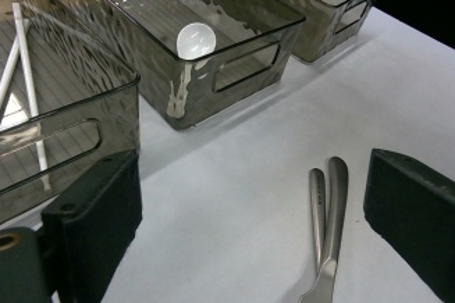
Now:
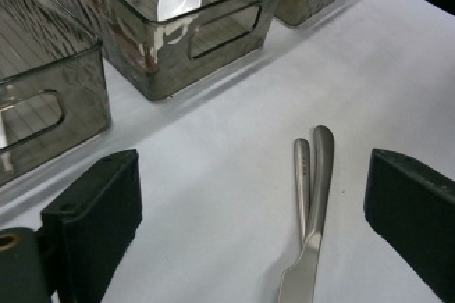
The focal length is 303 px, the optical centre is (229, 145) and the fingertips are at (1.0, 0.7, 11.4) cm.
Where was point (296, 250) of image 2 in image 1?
[311, 277]
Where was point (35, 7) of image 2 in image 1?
[79, 45]
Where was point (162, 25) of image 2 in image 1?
[191, 63]
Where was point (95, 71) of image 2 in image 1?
[130, 103]
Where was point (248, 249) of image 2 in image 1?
[265, 274]
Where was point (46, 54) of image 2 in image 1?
[83, 85]
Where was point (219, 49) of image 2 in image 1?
[240, 83]
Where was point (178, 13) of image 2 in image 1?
[203, 51]
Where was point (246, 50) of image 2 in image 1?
[265, 84]
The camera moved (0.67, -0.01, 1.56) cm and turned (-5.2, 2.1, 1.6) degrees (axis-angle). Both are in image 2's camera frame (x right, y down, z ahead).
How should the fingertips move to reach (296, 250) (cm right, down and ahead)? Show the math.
Match in image 1: (311, 277)
Lens distortion: small
Without the rotation = (311, 277) rotated by (5.2, -2.1, -1.6) degrees = (300, 242)
Parallax in y = 242 - 250 = -8 px, too small to triangulate
Depth by eye ~ 20.5 cm
Right of the camera = (x - centre x) * depth / focal length = (296 - 229) * 20.5 / 303 = 4.5 cm
Down from the camera = (y - centre y) * depth / focal length = (250 - 145) * 20.5 / 303 = 7.1 cm
Offset = (right, down, depth) - fingertips = (4.5, 7.1, 20.5) - (1.0, 0.7, 11.4) = (3.5, 6.4, 9.1) cm
Would the fingertips close on that exact spot? no
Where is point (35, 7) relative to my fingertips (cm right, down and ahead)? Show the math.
Match in image 1: (79, 45)
Lens distortion: small
Without the rotation = (79, 45) rotated by (5.2, -2.1, -1.6) degrees = (56, 16)
Parallax in x = 56 - 35 = 21 px
Pixels from centre = 56 - 229 = -173 px
Depth = (focal length * move right - pixels from centre * move ahead) / parallax = (303 * 0.67 - (-173) * 1.56) / 21 = (203.01 - (-269.88)) / 21 = 472.89 / 21 = 22.5 cm
Right of the camera ~ -14.6 cm
Down from the camera ~ -10.4 cm
Offset = (right, down, depth) - fingertips = (-14.6, -10.4, 22.5) - (1.0, 0.7, 11.4) = (-15.6, -11.1, 11.1) cm
Would the fingertips close on that exact spot? no
